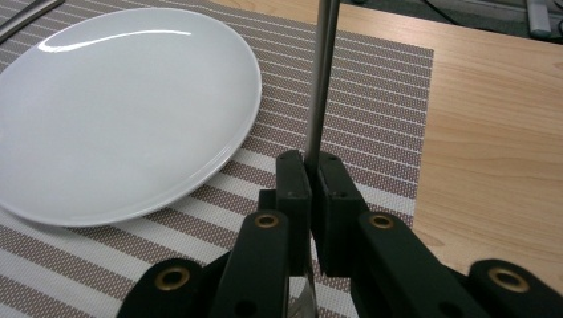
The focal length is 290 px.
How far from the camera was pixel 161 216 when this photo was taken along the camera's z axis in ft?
0.60

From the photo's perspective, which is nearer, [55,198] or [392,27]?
[55,198]

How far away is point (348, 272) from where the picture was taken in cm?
8.0

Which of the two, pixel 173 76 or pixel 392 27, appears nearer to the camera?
pixel 173 76

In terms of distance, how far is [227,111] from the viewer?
0.700ft

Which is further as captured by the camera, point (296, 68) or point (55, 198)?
point (296, 68)

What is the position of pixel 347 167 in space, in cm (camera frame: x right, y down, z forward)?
(4.5, 0.6, 19.7)

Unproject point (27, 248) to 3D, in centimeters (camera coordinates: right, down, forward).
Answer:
(-15.3, 5.4, 17.3)

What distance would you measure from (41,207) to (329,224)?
181 millimetres

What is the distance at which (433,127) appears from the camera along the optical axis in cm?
21.3

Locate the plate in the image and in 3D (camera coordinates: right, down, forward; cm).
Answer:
(121, 111), at (-12.2, -3.6, 21.9)

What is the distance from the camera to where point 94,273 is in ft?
0.54

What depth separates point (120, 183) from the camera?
0.615ft

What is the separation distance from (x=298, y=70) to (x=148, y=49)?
133 millimetres

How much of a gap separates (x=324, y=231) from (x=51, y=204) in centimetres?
17.7

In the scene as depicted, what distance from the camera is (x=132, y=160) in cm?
19.7

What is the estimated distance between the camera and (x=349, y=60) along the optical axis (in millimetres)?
249

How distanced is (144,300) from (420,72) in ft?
0.84

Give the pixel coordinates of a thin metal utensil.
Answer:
(321,73)
